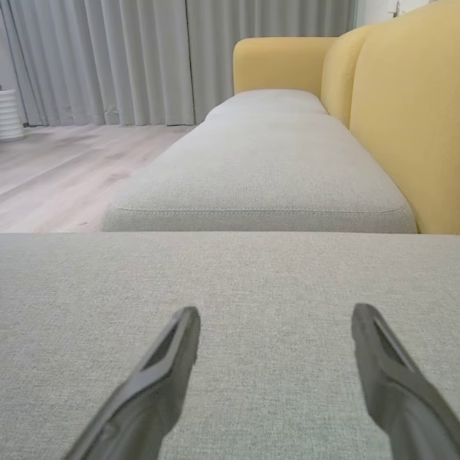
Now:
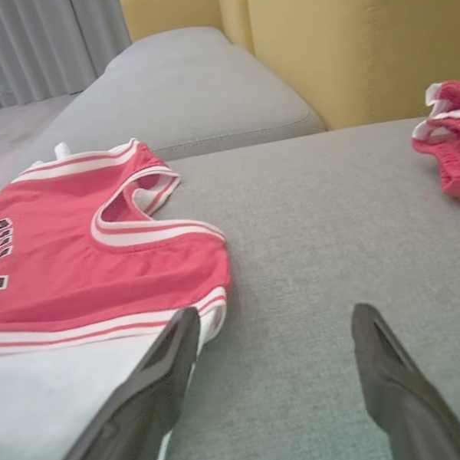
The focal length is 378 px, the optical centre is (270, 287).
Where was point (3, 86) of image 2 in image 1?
[111, 106]
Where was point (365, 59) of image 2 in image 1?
out of view
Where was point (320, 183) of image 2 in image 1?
[431, 305]
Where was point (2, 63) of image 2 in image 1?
[116, 87]
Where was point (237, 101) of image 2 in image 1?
[334, 178]
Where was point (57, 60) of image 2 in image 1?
[164, 94]
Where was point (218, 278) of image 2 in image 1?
hidden
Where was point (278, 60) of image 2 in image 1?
[375, 141]
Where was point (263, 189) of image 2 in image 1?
[370, 297]
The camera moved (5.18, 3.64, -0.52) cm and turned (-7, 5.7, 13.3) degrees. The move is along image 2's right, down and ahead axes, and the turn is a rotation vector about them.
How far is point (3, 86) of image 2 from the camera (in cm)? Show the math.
In image 1: (111, 106)
Lens distortion: too large to triangulate
Estimated depth ≈ 310.6 cm
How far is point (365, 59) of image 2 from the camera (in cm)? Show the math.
In image 1: out of view, so can't triangulate
Estimated depth ≈ 53.5 cm
